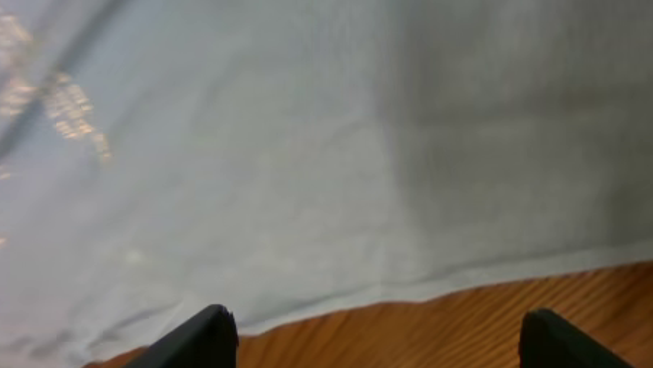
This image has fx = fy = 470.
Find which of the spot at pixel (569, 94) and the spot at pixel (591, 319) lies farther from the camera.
The spot at pixel (591, 319)

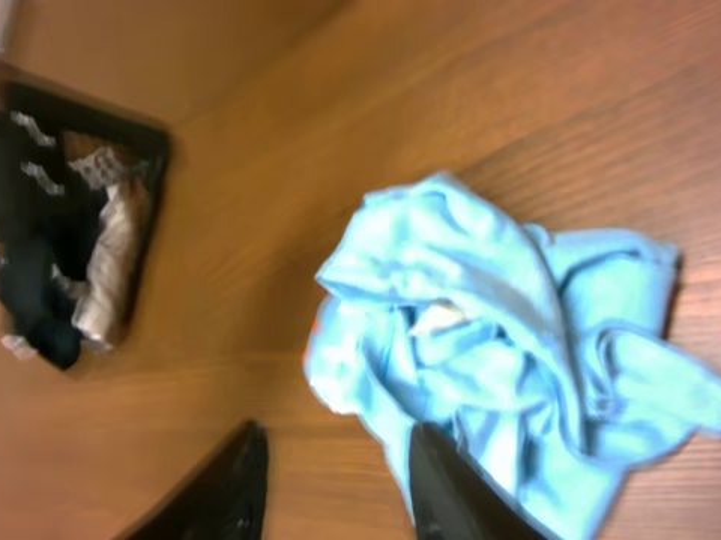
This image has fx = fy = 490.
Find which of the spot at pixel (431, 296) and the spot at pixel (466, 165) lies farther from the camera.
The spot at pixel (466, 165)

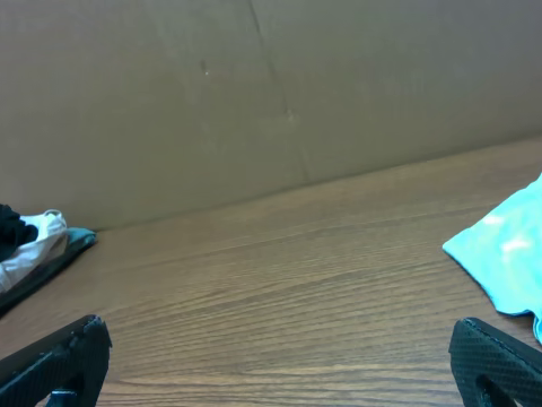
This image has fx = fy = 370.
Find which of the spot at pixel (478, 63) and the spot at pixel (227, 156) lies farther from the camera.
The spot at pixel (227, 156)

